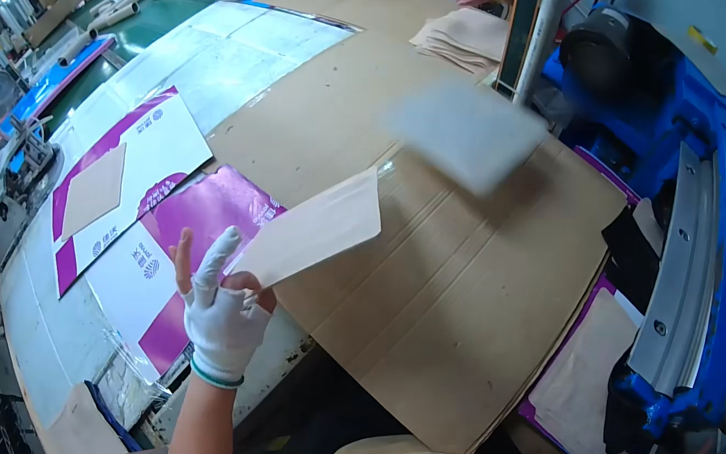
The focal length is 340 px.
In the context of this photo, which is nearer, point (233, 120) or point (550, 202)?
point (550, 202)

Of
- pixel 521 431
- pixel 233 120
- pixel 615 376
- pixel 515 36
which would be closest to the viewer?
pixel 615 376

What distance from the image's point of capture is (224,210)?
538 mm

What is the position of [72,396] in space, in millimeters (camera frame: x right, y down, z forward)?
(-525, 290, 375)

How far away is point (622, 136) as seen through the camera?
0.51m

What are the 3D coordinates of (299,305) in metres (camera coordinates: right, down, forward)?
(-0.088, 0.107, 0.450)

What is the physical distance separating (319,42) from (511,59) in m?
0.47

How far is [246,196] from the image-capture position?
544mm

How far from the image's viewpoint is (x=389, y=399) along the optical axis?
38.8cm

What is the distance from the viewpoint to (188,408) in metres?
0.27

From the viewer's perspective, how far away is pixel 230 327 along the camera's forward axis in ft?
0.86

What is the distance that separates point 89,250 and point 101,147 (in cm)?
32.4

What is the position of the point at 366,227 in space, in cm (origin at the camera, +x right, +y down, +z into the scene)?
(0.3, 0.0, 28.8)

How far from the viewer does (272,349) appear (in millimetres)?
436

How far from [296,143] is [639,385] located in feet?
2.01

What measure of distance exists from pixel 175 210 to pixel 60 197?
1.591ft

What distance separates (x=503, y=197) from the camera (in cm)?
50.5

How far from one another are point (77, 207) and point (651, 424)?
1.07 metres

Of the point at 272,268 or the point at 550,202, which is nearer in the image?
the point at 272,268

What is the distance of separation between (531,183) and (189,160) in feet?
2.07

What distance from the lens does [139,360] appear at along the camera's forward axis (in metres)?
0.44

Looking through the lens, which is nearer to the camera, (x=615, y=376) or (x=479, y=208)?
(x=615, y=376)

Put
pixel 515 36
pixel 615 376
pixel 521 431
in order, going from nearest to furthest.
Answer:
pixel 615 376
pixel 521 431
pixel 515 36
